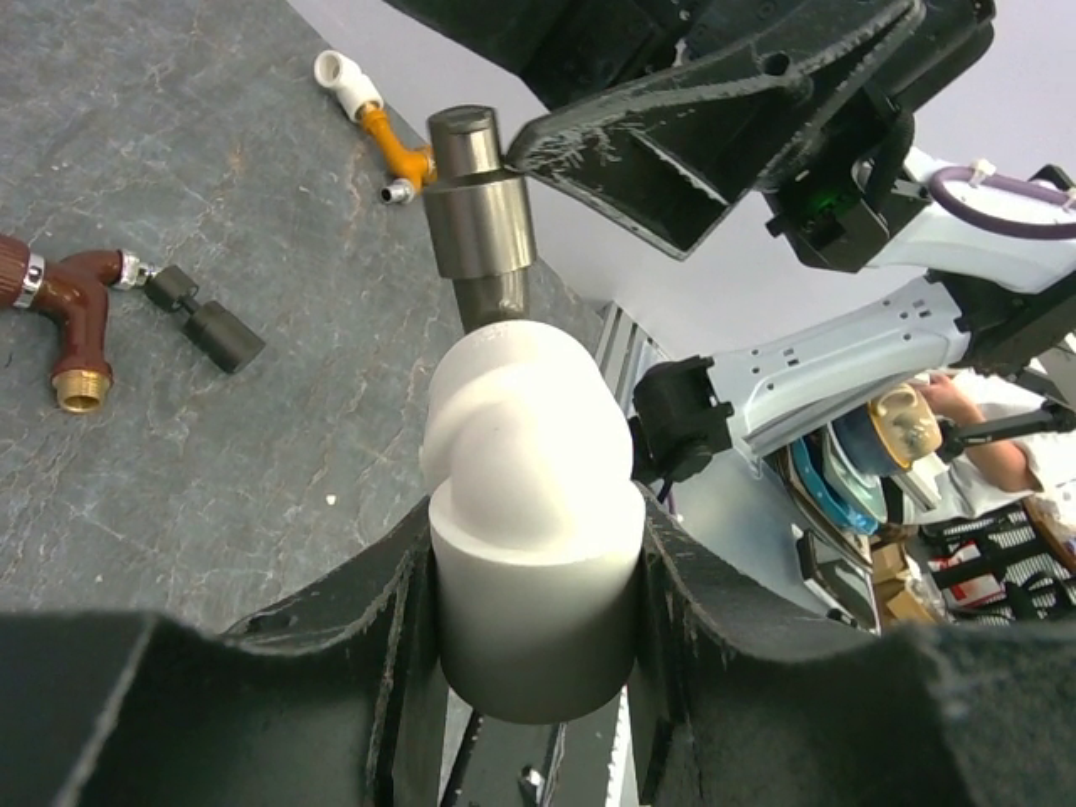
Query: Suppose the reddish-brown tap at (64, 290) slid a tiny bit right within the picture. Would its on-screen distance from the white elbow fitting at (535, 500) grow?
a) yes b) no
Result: b
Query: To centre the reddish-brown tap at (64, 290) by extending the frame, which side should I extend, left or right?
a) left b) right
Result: a
